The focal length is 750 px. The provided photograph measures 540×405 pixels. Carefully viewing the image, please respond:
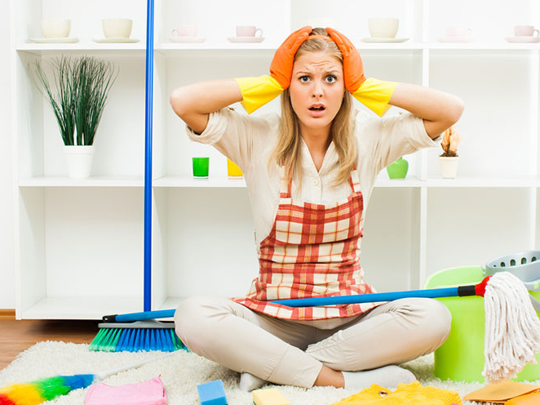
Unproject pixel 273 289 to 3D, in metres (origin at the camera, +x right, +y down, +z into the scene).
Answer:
(0.01, 0.22, 1.93)

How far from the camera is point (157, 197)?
2463 millimetres

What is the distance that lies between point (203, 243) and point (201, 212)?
0.11 meters

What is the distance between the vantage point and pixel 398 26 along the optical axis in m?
2.50

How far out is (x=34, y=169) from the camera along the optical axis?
2562 mm

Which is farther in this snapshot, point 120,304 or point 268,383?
point 120,304

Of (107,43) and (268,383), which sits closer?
(268,383)

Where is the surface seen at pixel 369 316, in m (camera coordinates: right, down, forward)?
(0.26, 0.29, 1.93)

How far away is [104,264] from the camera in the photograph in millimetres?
2717

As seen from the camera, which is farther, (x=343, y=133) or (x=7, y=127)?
(x=7, y=127)

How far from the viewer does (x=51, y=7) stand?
2624mm

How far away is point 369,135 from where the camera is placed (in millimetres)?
1954

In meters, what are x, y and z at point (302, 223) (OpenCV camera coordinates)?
(0.08, 0.05, 1.90)

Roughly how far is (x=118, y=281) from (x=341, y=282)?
1071 millimetres

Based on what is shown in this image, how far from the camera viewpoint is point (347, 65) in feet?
5.98

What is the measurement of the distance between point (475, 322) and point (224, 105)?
0.81 metres

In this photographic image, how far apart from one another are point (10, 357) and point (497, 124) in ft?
5.84

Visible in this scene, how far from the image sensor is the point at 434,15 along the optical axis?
262 cm

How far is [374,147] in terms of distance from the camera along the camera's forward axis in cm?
195

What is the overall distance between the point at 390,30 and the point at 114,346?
1.29 m

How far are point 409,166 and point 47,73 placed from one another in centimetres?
131
